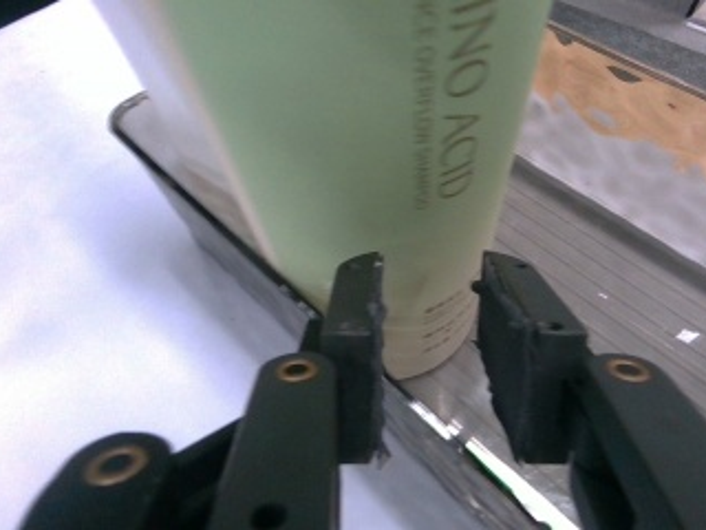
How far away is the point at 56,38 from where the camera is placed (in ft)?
1.15

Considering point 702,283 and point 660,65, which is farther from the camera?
point 660,65

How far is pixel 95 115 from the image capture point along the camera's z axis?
30.3cm

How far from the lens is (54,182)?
0.28m

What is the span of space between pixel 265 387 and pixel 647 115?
186 mm

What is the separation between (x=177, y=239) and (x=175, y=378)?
0.239 ft

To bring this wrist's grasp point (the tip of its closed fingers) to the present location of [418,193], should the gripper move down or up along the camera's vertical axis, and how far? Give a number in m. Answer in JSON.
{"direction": "up", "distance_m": 0.023}

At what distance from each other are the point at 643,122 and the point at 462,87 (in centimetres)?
14.7

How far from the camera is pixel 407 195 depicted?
0.10 meters

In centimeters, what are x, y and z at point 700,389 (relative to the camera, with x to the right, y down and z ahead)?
(13.7, 4.9, 17.7)

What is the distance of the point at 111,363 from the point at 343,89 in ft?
0.61

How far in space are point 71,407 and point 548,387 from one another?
202 mm

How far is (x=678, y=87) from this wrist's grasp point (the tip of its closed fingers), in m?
0.13

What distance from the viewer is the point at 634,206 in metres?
0.21

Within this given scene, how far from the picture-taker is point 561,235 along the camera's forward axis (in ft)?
0.72

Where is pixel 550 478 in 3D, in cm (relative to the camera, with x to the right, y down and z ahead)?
(7.1, 7.7, 16.7)

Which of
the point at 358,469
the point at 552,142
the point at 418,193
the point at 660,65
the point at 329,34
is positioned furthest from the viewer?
the point at 660,65

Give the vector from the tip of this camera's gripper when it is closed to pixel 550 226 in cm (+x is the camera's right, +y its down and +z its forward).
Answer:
(7.8, -2.7, 11.2)

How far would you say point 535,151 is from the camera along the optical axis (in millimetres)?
238

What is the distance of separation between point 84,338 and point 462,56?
0.701ft

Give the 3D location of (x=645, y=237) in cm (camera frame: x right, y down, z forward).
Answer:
(13.7, -1.3, 21.4)

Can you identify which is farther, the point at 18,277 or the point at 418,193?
the point at 18,277

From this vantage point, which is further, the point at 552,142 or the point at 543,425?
the point at 552,142

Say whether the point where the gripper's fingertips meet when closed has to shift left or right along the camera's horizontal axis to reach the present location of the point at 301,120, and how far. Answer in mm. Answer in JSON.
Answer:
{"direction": "left", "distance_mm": 26}

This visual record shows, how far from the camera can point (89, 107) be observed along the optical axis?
0.31 m

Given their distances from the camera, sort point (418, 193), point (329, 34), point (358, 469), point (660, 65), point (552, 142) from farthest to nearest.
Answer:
point (660, 65)
point (552, 142)
point (358, 469)
point (418, 193)
point (329, 34)

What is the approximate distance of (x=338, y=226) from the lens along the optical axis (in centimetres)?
9.8
